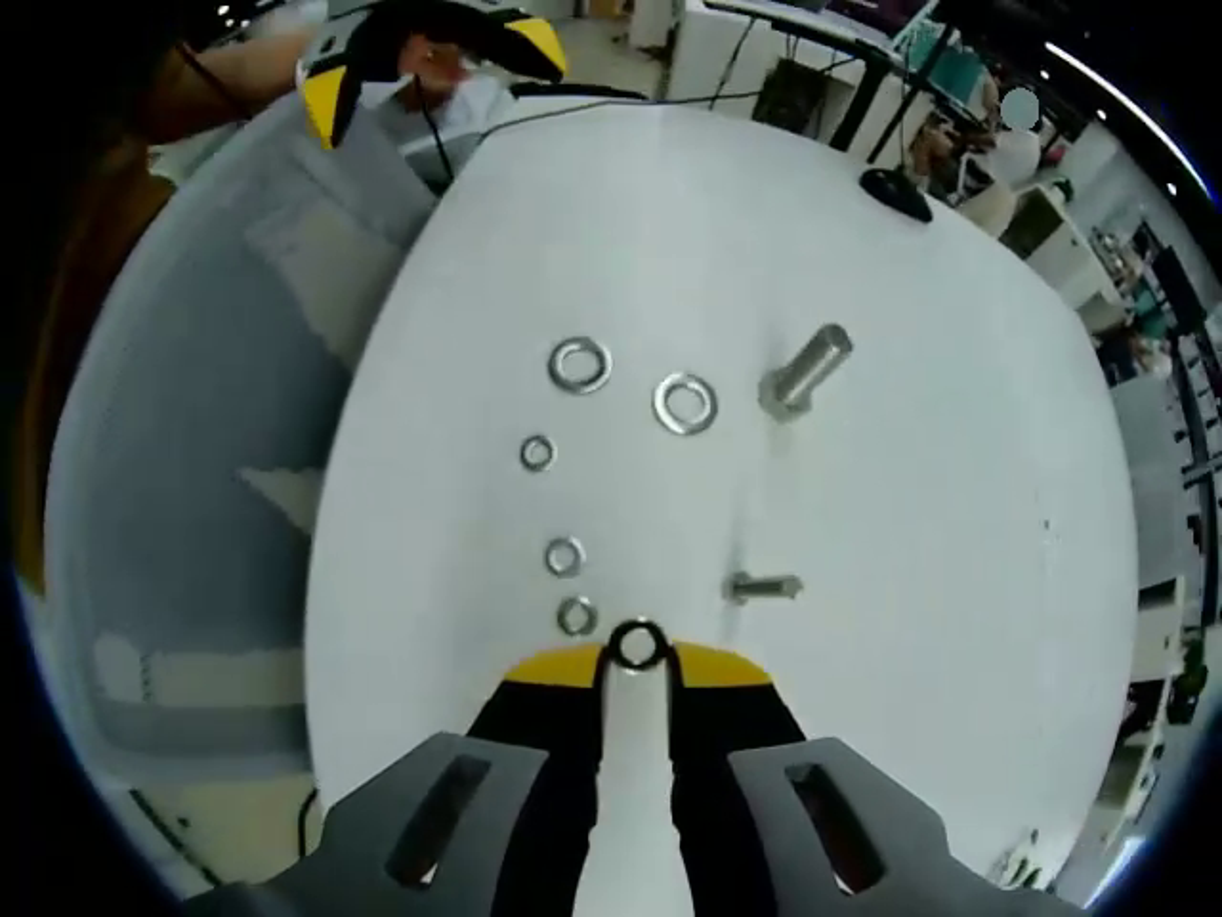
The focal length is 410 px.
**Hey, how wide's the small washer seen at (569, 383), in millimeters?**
Just about 35 millimeters.

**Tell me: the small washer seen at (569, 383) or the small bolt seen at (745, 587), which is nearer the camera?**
The small bolt is closest.

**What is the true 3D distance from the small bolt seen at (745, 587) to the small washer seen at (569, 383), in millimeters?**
Somewhere around 138 millimeters.

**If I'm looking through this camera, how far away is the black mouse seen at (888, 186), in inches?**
It's about 11.9 inches away.

